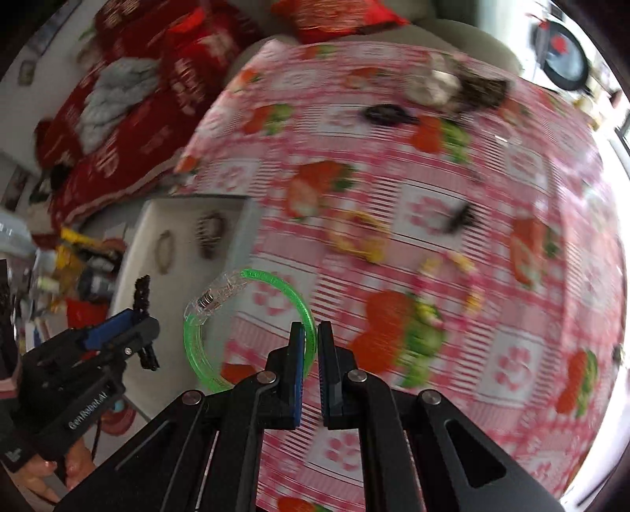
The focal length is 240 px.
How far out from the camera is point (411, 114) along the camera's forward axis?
0.834 ft

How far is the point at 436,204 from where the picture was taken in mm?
217

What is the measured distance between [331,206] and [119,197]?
1.588m

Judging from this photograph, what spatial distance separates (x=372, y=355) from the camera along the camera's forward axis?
0.652 ft

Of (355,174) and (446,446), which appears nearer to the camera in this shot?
(446,446)

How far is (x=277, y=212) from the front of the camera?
0.266 meters

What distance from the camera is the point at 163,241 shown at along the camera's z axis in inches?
12.08

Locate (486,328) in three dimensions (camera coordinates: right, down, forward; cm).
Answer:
(16.3, 5.4, 17.3)

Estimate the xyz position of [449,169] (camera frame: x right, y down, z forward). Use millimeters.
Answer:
(158, -112, 222)

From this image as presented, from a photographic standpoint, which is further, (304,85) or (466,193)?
(304,85)

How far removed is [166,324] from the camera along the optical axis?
0.266m

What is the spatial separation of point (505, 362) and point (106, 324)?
1.181 feet

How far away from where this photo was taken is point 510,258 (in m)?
0.180

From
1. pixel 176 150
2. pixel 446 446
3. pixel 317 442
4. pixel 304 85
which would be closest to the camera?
pixel 446 446

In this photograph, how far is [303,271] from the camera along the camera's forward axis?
23.8 centimetres

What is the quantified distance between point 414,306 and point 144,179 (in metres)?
1.445

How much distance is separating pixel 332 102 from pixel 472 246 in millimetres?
276

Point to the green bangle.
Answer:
(252, 327)
